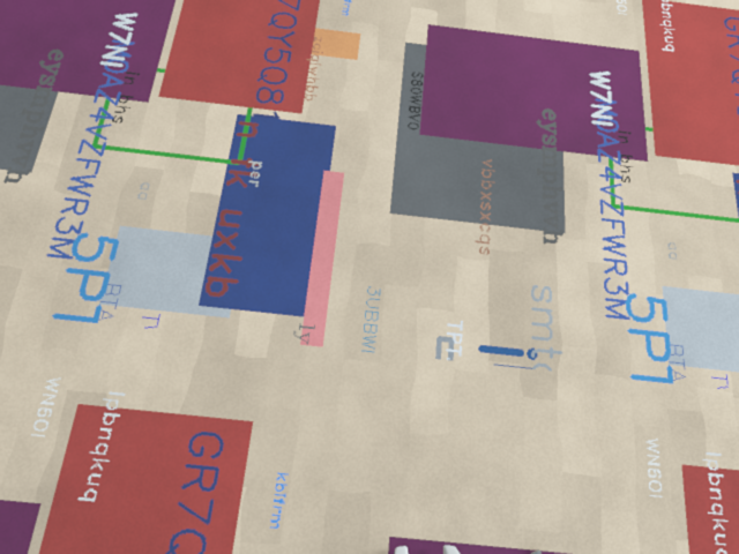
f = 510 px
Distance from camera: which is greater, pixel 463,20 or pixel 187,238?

That's pixel 463,20.

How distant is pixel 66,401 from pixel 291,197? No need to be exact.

10 centimeters

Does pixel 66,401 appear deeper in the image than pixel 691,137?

no

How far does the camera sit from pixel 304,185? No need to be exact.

About 19 centimeters from the camera.

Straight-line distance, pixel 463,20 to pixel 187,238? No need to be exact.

Just about 15 centimeters.

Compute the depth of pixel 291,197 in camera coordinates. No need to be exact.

Roughly 19 centimeters from the viewpoint.

